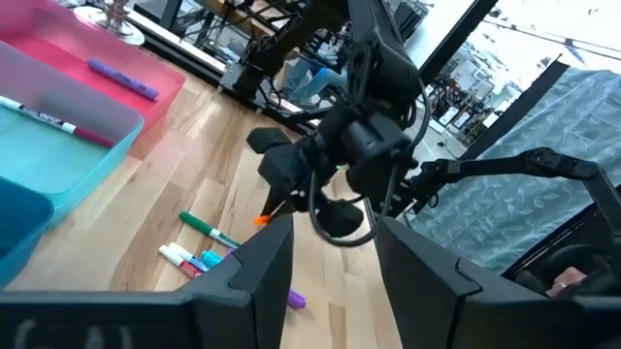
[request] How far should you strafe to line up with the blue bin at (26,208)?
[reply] Should be 25.2 cm left.
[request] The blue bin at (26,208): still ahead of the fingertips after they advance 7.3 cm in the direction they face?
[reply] yes
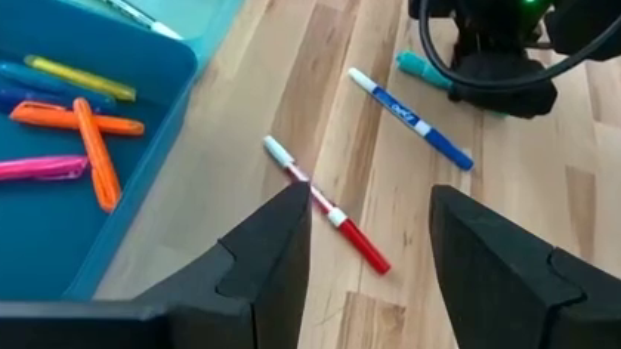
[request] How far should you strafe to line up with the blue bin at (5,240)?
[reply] Should be 21.7 cm left.
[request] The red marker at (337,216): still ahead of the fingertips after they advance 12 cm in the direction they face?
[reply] yes
